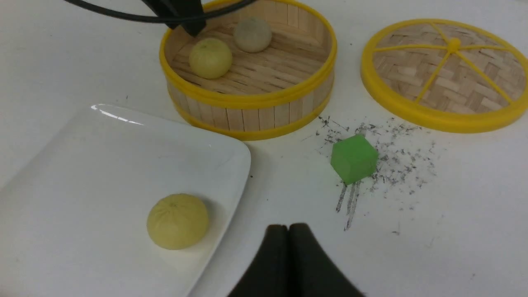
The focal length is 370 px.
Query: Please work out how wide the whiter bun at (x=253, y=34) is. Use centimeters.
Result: 5.2 cm
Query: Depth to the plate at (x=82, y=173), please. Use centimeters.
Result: 41.8 cm
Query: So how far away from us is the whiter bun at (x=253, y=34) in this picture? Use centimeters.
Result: 50.0 cm
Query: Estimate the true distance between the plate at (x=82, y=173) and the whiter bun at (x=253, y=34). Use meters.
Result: 0.272 m
